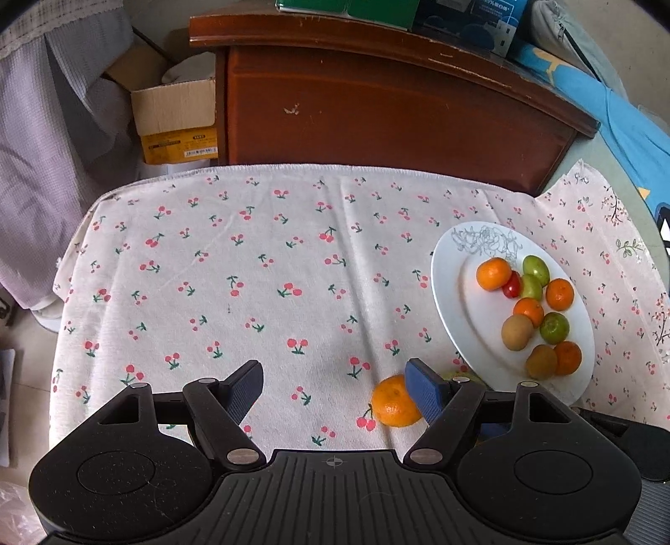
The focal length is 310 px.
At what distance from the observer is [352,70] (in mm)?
233

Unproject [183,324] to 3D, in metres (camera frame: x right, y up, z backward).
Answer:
(-0.108, -0.025, -0.202)

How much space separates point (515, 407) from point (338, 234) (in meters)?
0.221

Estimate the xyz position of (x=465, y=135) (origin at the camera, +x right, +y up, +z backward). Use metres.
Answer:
(0.150, 0.178, -0.306)

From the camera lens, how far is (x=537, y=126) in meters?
0.292

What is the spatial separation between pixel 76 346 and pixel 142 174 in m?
0.350

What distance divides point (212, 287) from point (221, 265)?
0.073ft

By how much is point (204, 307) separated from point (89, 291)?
10.6cm

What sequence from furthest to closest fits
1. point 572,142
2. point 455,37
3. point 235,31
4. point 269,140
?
point 455,37, point 572,142, point 269,140, point 235,31

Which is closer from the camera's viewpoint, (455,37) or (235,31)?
(235,31)

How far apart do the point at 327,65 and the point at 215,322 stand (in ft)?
0.773

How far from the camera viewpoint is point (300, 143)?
296 mm

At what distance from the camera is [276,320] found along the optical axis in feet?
0.716

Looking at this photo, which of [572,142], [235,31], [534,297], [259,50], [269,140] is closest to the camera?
[235,31]

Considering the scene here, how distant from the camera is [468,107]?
27.4 centimetres

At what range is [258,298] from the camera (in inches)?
8.87

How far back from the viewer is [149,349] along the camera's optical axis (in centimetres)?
18.5

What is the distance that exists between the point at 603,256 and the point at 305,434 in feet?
1.349

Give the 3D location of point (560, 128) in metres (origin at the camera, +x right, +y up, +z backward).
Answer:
(0.297, 0.213, -0.292)

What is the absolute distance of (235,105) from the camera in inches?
9.74

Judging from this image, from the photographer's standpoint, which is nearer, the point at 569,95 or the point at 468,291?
the point at 468,291

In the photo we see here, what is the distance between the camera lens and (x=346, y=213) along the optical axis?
0.955 ft

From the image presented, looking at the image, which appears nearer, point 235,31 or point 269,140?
point 235,31
